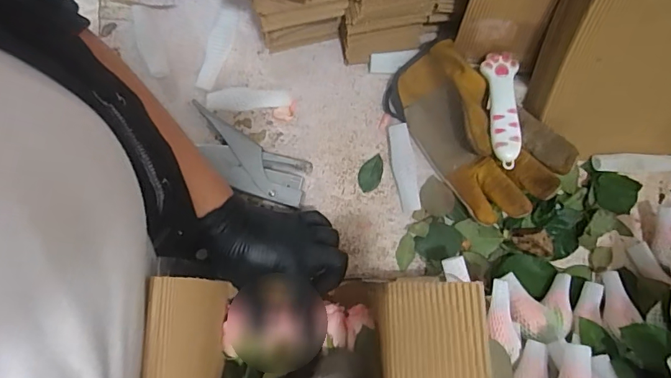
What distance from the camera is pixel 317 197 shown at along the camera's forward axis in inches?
18.60

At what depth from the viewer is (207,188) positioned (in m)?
0.362

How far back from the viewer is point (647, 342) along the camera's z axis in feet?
1.196

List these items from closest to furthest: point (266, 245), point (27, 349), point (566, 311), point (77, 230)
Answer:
point (27, 349) < point (77, 230) < point (266, 245) < point (566, 311)

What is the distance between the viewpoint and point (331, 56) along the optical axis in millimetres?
501

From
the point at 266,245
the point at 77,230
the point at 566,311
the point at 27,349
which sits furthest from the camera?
the point at 566,311

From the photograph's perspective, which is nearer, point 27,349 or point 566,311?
point 27,349

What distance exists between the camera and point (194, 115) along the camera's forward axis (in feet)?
1.611

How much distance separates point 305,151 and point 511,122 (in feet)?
0.678

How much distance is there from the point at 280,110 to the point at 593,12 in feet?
0.972

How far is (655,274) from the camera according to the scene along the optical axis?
0.443 metres

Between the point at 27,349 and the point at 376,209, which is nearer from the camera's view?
the point at 27,349

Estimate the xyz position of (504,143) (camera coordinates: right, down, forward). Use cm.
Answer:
(16.0, -4.3, 43.0)

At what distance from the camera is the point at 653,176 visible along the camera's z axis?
1.540 feet

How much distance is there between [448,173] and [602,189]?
0.520ft

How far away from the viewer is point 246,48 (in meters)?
0.501

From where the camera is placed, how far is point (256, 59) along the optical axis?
1.638 feet

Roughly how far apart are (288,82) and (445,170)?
19.3cm

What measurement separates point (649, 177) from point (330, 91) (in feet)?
1.132

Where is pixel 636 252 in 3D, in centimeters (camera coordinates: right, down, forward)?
(30.2, 6.4, 45.4)

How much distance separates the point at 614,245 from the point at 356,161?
277 mm

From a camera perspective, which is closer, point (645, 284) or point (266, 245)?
point (266, 245)

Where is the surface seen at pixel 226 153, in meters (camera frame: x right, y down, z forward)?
(-0.110, -0.036, 0.459)
